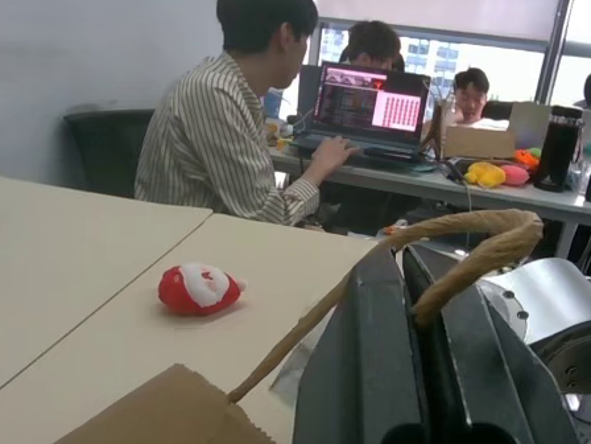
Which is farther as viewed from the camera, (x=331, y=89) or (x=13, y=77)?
(x=331, y=89)

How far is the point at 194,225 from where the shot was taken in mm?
774

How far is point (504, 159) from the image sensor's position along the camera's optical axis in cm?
128.9

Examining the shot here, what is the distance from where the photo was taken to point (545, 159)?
3.935 feet

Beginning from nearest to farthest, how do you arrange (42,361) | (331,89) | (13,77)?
(42,361), (13,77), (331,89)

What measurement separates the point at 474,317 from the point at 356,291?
0.66 inches

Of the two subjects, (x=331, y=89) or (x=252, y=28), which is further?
(x=331, y=89)

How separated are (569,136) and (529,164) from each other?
11.9cm

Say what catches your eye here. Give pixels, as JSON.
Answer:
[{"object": "tan cord handle", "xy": [497, 257]}]

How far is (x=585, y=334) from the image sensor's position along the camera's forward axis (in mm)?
233

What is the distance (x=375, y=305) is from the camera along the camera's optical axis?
0.233 ft

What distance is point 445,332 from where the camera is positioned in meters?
0.066

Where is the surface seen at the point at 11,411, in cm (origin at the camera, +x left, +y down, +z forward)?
(19.6, 13.2, 37.6)

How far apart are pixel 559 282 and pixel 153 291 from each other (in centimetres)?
41.4

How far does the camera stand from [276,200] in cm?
100.9

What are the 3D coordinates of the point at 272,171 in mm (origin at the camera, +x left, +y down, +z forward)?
(43, -99, 1020)

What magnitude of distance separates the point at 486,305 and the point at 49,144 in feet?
3.703

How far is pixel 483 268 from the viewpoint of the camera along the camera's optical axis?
0.072m
